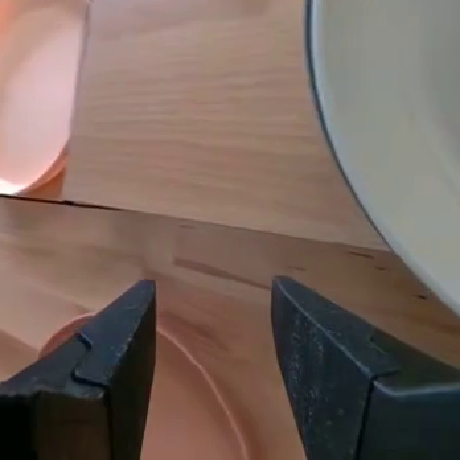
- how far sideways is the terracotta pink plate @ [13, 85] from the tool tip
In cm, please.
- Something like 14.9 cm left.
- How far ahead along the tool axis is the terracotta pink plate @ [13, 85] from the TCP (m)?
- 0.293 m in the pointing direction.
